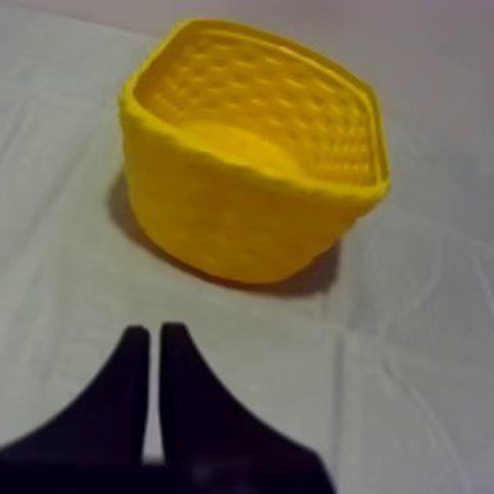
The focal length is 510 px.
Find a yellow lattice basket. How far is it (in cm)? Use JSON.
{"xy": [272, 146], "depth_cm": 47.7}
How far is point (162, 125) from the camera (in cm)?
28.2
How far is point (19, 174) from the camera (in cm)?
38.4
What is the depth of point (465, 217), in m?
0.50
